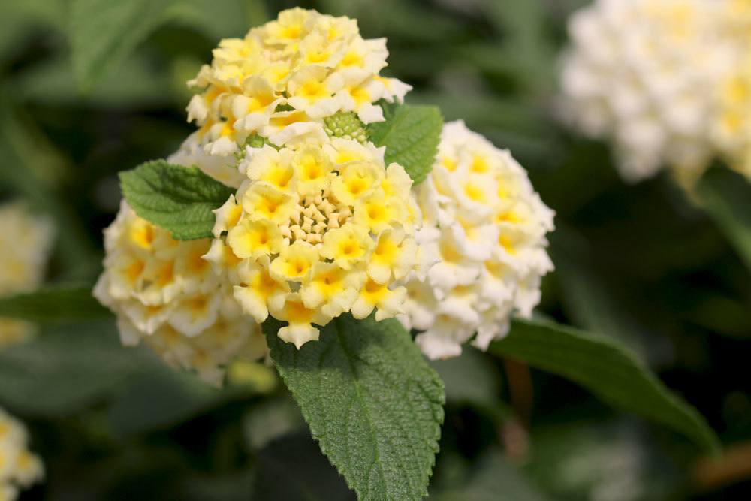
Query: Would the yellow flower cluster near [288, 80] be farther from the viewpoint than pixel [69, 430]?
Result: no
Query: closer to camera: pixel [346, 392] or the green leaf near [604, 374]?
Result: pixel [346, 392]
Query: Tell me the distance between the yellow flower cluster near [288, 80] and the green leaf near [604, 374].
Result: 2.8in
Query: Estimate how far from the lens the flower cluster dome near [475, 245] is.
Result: 7.2in
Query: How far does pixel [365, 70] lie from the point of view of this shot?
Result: 7.0in
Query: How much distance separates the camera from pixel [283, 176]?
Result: 6.6in
